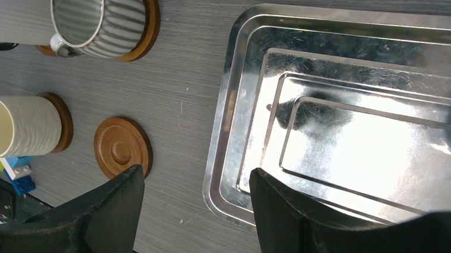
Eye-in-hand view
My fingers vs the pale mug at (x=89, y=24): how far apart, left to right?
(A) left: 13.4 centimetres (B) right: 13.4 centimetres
(A)
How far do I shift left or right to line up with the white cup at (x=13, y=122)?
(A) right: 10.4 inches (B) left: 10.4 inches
(B)
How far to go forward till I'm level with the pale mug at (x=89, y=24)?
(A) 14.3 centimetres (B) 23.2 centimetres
(B)
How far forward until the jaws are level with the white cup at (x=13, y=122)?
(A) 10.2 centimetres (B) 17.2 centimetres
(B)
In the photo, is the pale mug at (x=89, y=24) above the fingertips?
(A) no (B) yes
(B)
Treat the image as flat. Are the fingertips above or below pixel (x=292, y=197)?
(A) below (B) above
(B)
